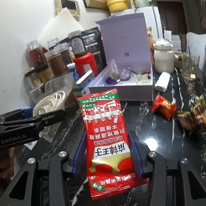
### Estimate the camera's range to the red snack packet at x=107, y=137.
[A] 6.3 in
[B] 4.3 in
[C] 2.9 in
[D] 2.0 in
[B] 4.3 in

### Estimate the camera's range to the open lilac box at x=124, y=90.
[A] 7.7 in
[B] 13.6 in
[B] 13.6 in

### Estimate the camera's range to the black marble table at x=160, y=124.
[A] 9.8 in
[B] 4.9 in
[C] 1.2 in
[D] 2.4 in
[A] 9.8 in

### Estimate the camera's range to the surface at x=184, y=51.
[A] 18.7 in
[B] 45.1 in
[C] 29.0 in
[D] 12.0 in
[C] 29.0 in

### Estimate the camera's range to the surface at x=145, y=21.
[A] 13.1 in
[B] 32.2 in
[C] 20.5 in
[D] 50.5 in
[B] 32.2 in

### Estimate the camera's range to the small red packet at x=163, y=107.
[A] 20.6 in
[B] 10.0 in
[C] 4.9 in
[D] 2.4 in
[B] 10.0 in

